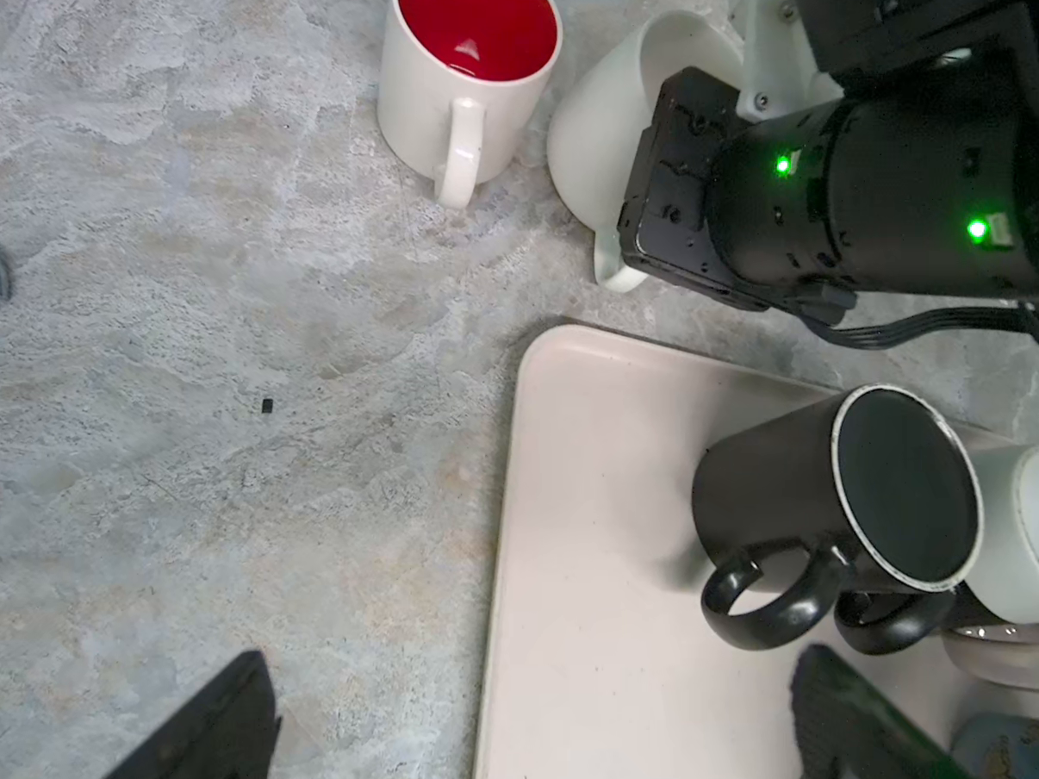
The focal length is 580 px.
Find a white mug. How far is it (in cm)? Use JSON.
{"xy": [470, 40], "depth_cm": 32.5}
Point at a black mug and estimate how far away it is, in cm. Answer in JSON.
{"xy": [832, 496], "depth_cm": 22.5}
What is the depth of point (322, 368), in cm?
27.4
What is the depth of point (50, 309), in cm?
24.6
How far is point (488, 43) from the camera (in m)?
0.323
